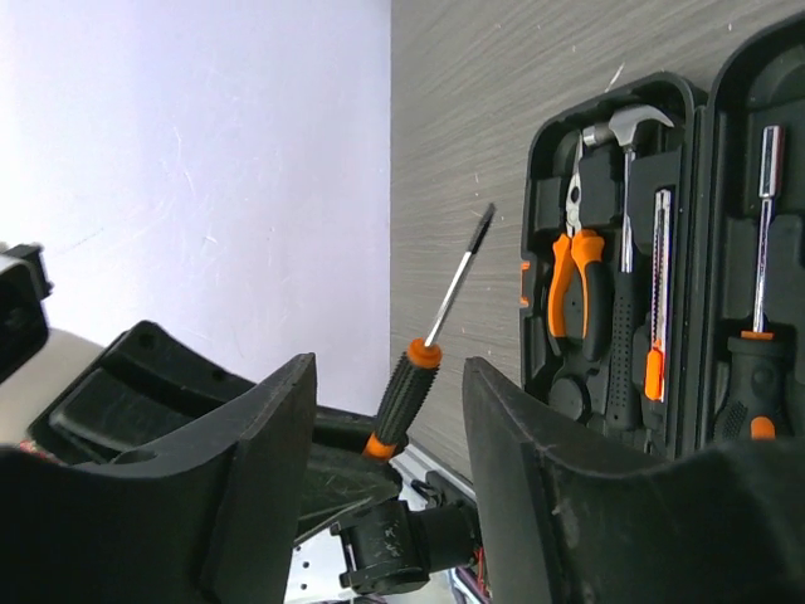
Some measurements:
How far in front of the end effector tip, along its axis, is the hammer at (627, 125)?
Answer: roughly 20.9 centimetres
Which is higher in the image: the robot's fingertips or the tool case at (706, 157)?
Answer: the tool case at (706, 157)
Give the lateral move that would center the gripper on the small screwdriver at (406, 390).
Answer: right by 0.6 centimetres
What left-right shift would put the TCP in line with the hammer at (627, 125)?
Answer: right by 15.0 centimetres
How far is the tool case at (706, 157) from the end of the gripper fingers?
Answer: roughly 22.0 centimetres
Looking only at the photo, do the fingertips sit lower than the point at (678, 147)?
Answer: yes
